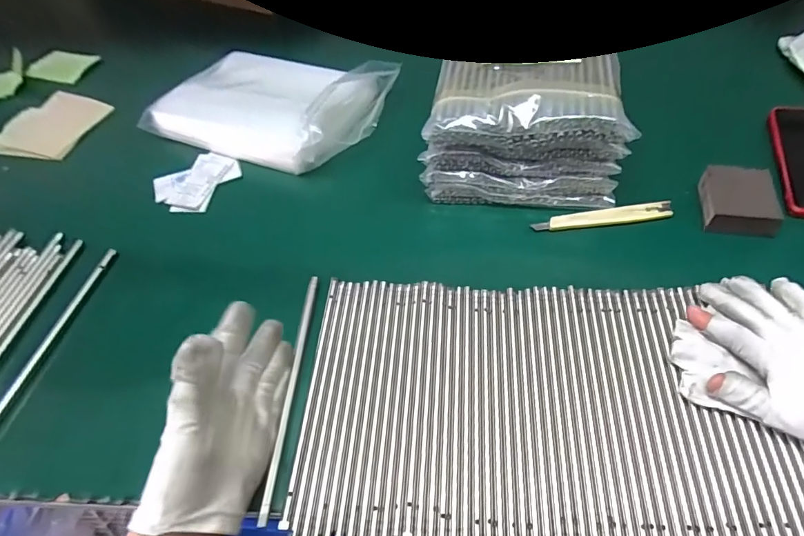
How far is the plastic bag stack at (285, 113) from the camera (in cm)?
54.2
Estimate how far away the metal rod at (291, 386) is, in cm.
37.2
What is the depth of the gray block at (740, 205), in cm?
43.8
